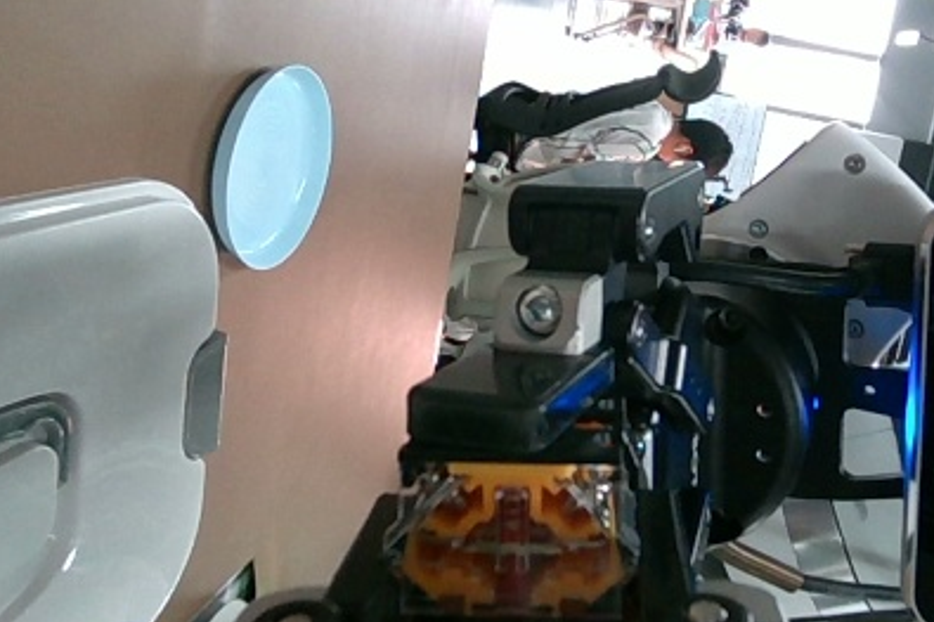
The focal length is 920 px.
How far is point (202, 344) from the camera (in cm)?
47.2
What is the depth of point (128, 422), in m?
0.42
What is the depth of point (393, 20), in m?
1.06
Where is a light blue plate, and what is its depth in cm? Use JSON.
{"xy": [280, 128], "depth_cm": 81.7}
